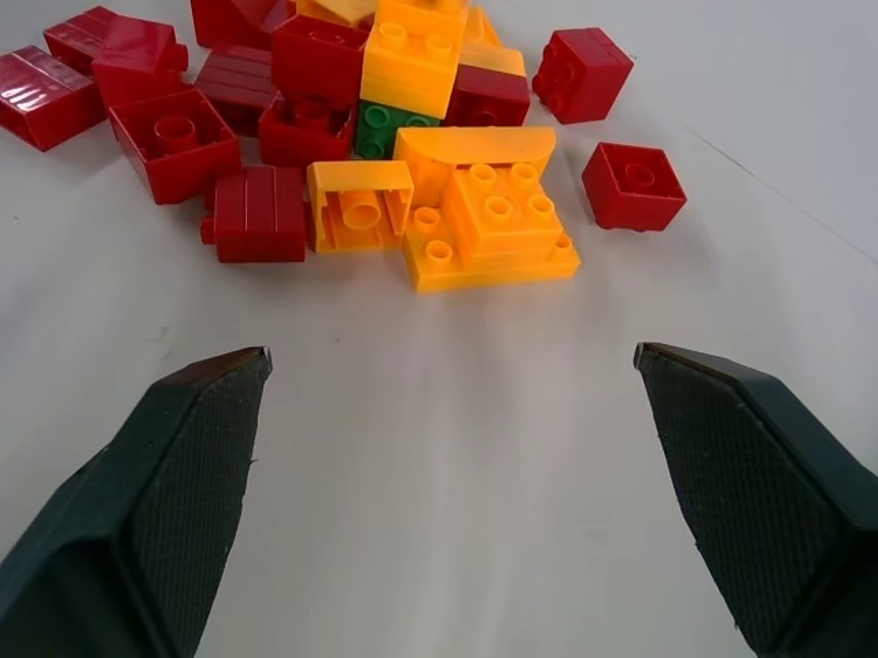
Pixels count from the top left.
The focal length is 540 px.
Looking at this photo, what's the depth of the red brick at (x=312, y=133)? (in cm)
Its depth is about 18.6 cm.
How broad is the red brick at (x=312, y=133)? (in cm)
It measures about 2.2 cm.
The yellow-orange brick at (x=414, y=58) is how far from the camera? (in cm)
Estimated at 18.0 cm.
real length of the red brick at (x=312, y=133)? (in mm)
I'd say 32 mm.
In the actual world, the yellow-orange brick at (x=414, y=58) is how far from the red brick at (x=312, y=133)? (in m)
~0.043 m
